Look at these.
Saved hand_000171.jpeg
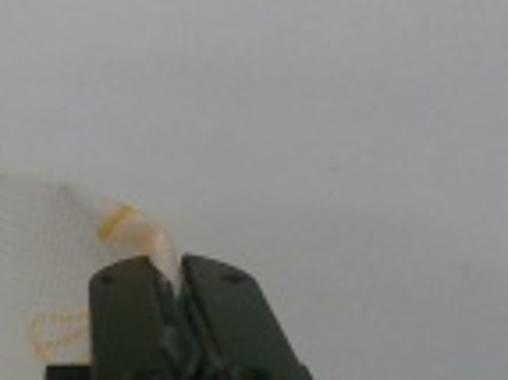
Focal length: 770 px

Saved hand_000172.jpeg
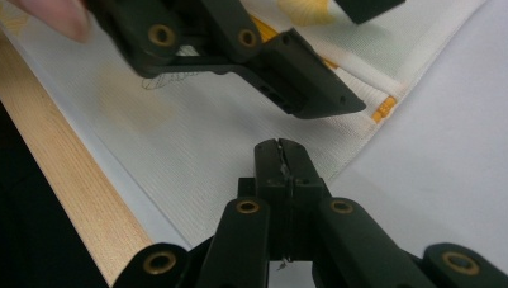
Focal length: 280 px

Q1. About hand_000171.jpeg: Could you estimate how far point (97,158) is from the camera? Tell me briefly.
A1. Roughly 21.6cm.

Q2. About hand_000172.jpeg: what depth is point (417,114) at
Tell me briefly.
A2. Looks like 11.2cm.

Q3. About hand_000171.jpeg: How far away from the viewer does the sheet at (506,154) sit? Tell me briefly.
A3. About 20.4cm from the camera.

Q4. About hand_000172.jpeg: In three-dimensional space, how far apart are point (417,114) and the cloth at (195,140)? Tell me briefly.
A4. 9.4cm or so.

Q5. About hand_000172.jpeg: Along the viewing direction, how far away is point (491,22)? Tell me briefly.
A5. About 12.2cm from the camera.

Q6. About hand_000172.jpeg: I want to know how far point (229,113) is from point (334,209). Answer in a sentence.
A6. That's roughly 7.6cm.

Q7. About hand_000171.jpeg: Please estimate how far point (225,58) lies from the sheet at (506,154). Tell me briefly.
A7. Around 8.1cm.

